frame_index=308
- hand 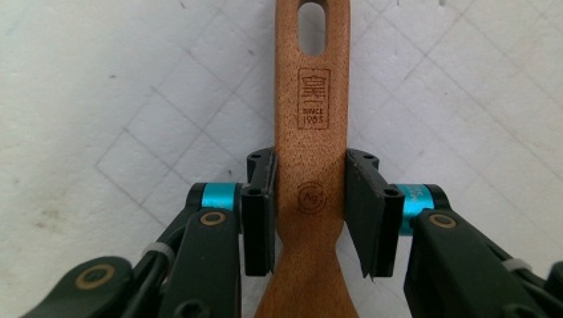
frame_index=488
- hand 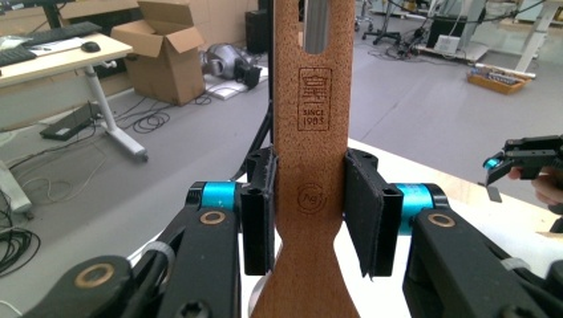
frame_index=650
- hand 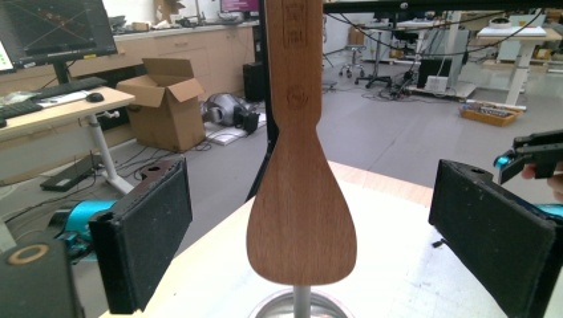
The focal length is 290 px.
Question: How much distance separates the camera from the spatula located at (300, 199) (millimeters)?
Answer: 168 millimetres

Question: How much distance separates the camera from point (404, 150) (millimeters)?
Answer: 2198 millimetres

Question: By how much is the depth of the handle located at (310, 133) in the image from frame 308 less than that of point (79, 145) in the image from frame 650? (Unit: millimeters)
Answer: 1615 millimetres

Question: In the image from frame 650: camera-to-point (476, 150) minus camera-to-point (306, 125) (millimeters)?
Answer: 1997 millimetres

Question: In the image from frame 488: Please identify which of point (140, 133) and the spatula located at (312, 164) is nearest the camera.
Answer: The spatula located at (312, 164)

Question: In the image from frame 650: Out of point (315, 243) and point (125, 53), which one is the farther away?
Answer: Point (125, 53)

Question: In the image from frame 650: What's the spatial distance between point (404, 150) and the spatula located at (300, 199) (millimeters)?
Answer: 2233 millimetres

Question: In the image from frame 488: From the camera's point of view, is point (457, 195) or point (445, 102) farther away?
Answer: Point (445, 102)

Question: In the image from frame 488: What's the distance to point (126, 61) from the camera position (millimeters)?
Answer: 2274 millimetres

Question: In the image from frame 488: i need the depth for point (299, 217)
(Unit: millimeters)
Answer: 90 millimetres

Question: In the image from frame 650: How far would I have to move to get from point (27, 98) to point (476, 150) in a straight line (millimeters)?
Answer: 2786 millimetres

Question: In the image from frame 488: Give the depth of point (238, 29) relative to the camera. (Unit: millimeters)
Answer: 3260 millimetres

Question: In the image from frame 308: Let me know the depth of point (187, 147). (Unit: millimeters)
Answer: 114 millimetres

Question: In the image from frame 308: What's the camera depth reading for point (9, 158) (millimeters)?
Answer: 114 millimetres

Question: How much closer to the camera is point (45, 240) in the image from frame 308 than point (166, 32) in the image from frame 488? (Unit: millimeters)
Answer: 2143 millimetres

